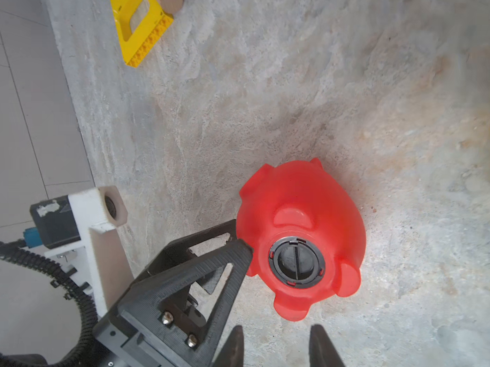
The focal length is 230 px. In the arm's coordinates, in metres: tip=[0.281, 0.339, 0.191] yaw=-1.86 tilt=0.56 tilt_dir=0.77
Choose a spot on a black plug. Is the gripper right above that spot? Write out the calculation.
Black plug: at (296, 262)
Going straight down, the gripper lands at: (333, 257)
Error right in the picture ≈ -0.027 m
Error up in the picture ≈ -0.010 m
Picture right, in the arm's axes = (cos(yaw), sin(yaw)) = (cos(-1.86), sin(-1.86)) = (-0.285, -0.958)
Picture up, in the arm's axes = (-sin(yaw), cos(yaw)) = (0.958, -0.285)
Move = error right · picture right + error up · picture up = -0.027 · (-0.285, -0.958) + (-0.010) · (0.958, -0.285) = (-0.002, 0.029) m
Goal = tip + move = (0.281, 0.339) + (-0.002, 0.029) = (0.279, 0.368) m
Distance to move = √((-0.002)² + 0.029²) = 0.029 m
Lined up (within 0.02 m)? 0.029 ≥ 0.02, so no
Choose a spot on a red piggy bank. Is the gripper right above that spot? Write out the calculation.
Red piggy bank: at (307, 205)
Going straight down, the gripper lands at: (333, 257)
Error right in the picture ≈ -0.018 m
Error up in the picture ≈ 0.033 m
Picture right, in the arm's axes = (cos(yaw), sin(yaw)) = (cos(-1.86), sin(-1.86)) = (-0.285, -0.958)
Picture up, in the arm's axes = (-sin(yaw), cos(yaw)) = (0.958, -0.285)
Move = error right · picture right + error up · picture up = -0.018 · (-0.285, -0.958) + 0.033 · (0.958, -0.285) = (0.037, 0.008) m
Goal = tip + move = (0.281, 0.339) + (0.037, 0.008) = (0.318, 0.347) m
Distance to move = √(0.037² + 0.008²) = 0.038 m
Lined up (within 0.02 m)? 0.038 ≥ 0.02, so no
